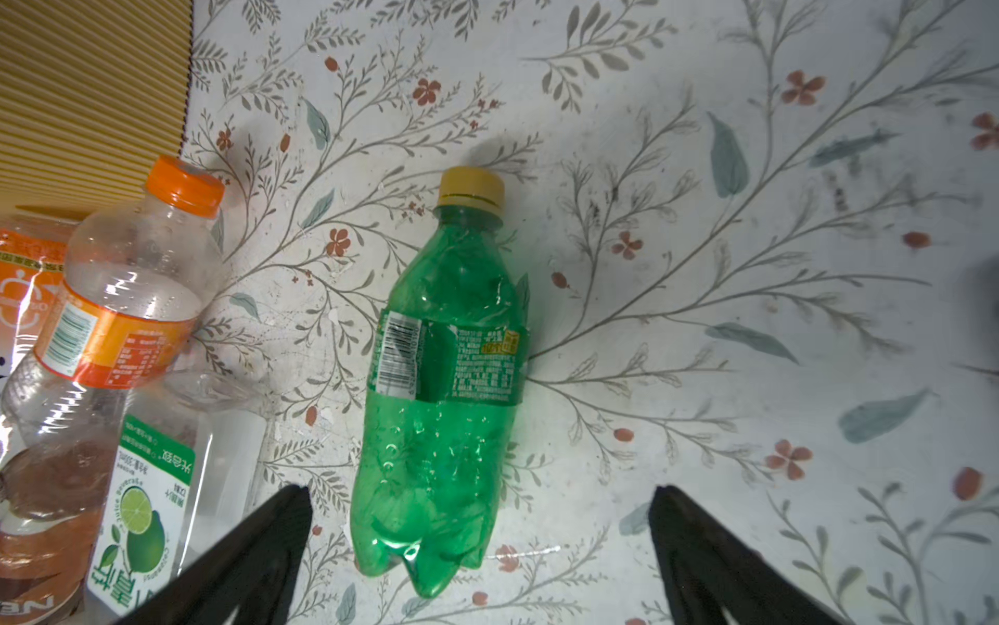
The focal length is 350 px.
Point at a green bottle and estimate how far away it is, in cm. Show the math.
Position in the image: (438, 378)
Endpoints: (370, 368), (521, 394)
Size in the image = sqrt((521 - 370)**2 + (394 - 368)**2) = 153 px
True size ~ 6.1 cm
Distance = focal length * true size / size in the image = 350 * 6.1 / 153 = 14.0 cm
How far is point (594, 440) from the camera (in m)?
0.161
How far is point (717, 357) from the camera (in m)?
0.148
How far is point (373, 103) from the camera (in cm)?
19.4
